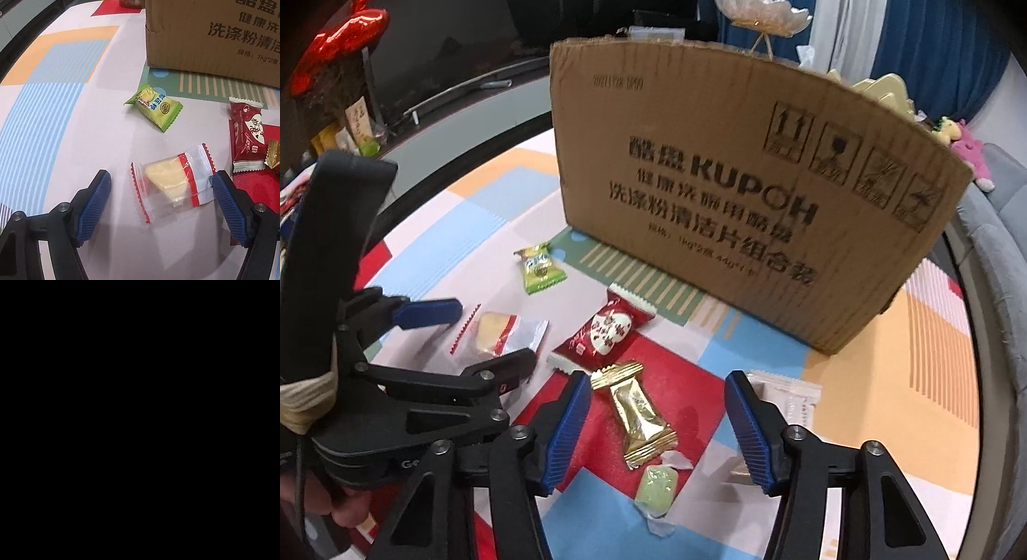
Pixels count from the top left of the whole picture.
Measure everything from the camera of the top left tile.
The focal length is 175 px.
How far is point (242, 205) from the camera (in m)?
0.075
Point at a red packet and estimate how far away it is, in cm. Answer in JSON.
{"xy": [247, 137], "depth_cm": 11.8}
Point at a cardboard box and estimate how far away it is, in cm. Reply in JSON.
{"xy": [245, 11], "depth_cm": 10.0}
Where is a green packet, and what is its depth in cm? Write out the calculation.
Location: (156, 104)
Edges: (141, 90), (174, 120)
Apparent size = √((174 − 141)² + (120 − 90)²) = 45 px
True size ≈ 3.7 cm
Distance = focal length × true size ÷ apparent size = 175 × 3.7 ÷ 45 = 14.4 cm
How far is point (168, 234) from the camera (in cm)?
10.2
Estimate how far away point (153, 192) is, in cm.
10.7
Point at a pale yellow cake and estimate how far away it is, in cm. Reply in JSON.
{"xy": [174, 181], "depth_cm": 10.8}
